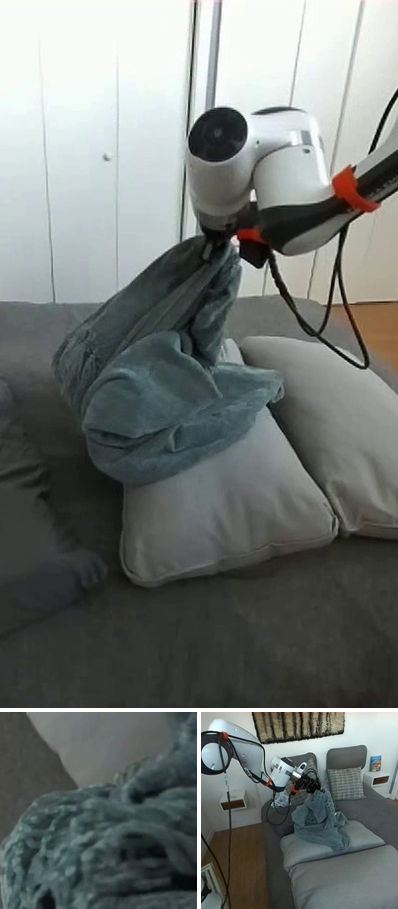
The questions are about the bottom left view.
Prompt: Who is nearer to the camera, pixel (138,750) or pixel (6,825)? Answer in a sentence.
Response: Weighing pixel (138,750) against pixel (6,825) for camera distance, the nearer is pixel (138,750).

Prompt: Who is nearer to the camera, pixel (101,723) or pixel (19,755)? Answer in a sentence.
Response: Weighing pixel (101,723) against pixel (19,755) for camera distance, the nearer is pixel (101,723).

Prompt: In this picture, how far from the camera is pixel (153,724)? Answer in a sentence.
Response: Pixel (153,724) sits 56.4cm from the camera.

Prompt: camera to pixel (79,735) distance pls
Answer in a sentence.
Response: Pixel (79,735) sits 64.2cm from the camera.

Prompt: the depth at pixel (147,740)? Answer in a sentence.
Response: Pixel (147,740) appears at a camera distance of 57.5cm.

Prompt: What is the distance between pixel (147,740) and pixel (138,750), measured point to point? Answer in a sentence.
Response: Measured point to point, pixel (147,740) and pixel (138,750) are 1.8cm apart.

